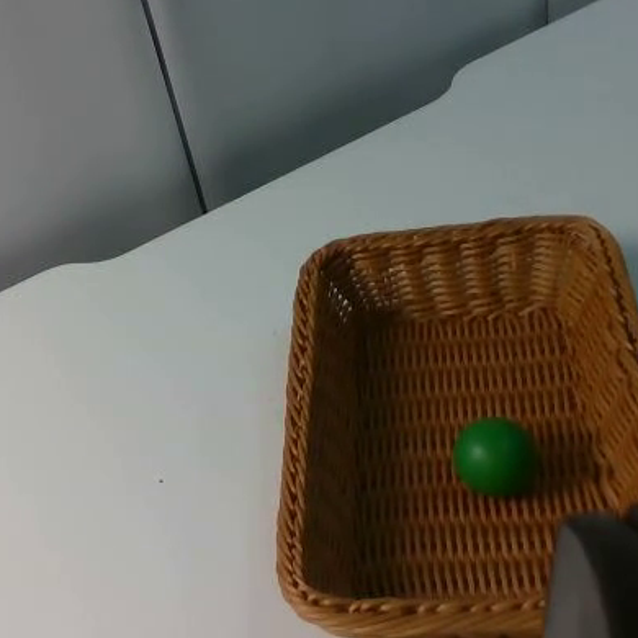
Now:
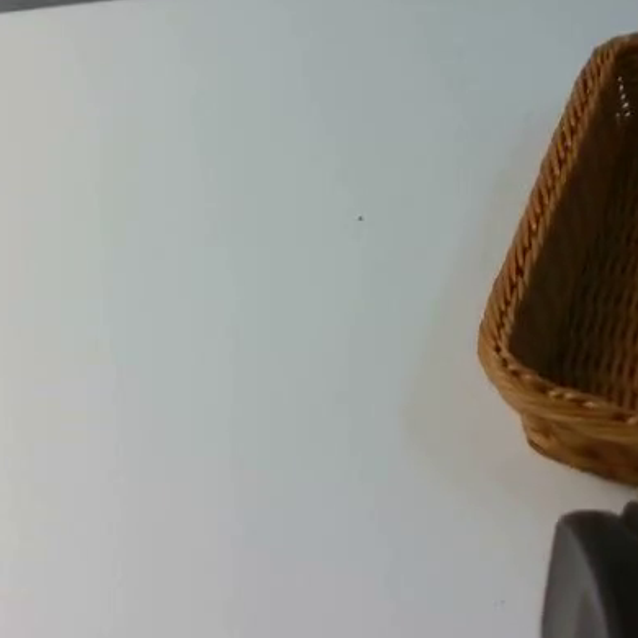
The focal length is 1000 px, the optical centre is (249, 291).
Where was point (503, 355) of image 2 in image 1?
[301, 589]
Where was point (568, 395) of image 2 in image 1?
[364, 605]
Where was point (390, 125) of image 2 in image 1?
[160, 382]
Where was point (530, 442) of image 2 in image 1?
out of view
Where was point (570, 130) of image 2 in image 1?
[300, 349]
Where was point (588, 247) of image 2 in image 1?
[354, 441]
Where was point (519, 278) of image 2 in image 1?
[296, 505]
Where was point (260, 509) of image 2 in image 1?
out of view
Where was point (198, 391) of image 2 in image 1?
out of view
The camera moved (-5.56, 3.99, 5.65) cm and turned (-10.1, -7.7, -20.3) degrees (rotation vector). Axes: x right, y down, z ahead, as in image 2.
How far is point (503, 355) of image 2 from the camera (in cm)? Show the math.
In image 1: (301, 589)
Lens distortion: small
Without the rotation = (301, 589) rotated by (10.1, 7.7, 20.3) degrees = (356, 433)
Parallax in x = 356 - 503 = -147 px
Pixels from centre = 356 - 249 = 107 px
Depth = (focal length · move right - pixels from centre · move ahead) / parallax = (1000 · (-5.56) - 107 · 5.65) / (-147) = (-5560 - 604.55) / (-147) = -6164.55 / (-147) = 41.9 cm
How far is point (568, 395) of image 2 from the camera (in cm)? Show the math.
In image 1: (364, 605)
Lens distortion: small
Without the rotation = (364, 605) rotated by (10.1, 7.7, 20.3) degrees = (409, 469)
Parallax in x = 409 - 568 = -159 px
Pixels from centre = 409 - 249 = 160 px
Depth = (focal length · move right - pixels from centre · move ahead) / parallax = (1000 · (-5.56) - 160 · 5.65) / (-159) = (-5560 - 904) / (-159) = -6464 / (-159) = 40.7 cm
